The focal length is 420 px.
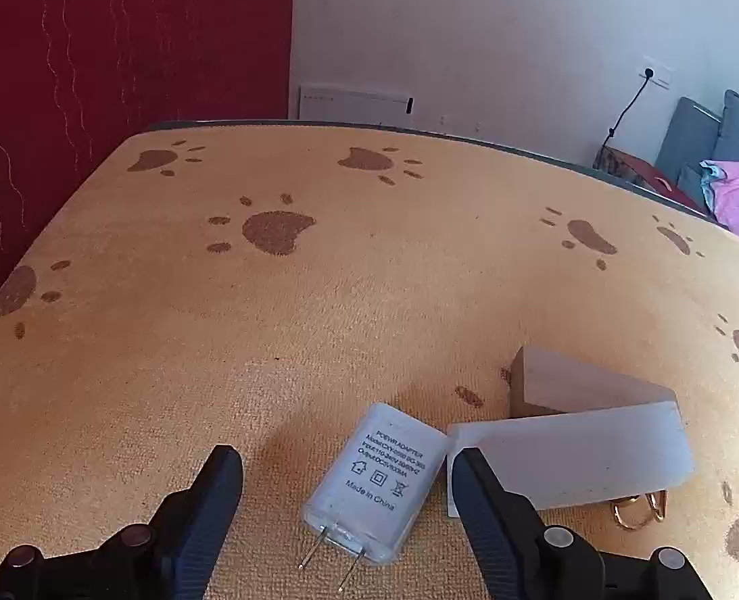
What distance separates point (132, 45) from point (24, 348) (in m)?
0.318

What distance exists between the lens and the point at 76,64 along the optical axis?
0.221 m

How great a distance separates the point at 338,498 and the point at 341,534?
0.033 ft

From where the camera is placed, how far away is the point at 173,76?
40.4cm

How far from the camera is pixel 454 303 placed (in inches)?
7.87

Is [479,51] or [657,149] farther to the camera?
[657,149]

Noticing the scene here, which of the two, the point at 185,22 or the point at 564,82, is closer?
the point at 185,22

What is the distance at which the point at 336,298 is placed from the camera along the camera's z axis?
0.627ft

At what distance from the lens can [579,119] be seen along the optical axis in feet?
4.501

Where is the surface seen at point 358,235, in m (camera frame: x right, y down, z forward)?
(-0.006, -0.036, 0.229)

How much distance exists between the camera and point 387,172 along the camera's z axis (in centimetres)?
29.3

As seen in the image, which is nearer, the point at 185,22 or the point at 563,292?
the point at 563,292

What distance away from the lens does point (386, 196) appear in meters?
0.265

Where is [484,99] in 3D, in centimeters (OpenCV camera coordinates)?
(42.6, -74.5, 137.2)

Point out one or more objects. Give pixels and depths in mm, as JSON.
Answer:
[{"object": "white block", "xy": [580, 455], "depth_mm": 117}, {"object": "power adapter", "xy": [378, 482], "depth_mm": 110}]

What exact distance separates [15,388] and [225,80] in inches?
25.40

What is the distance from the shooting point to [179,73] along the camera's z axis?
0.421m

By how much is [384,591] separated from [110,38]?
422mm
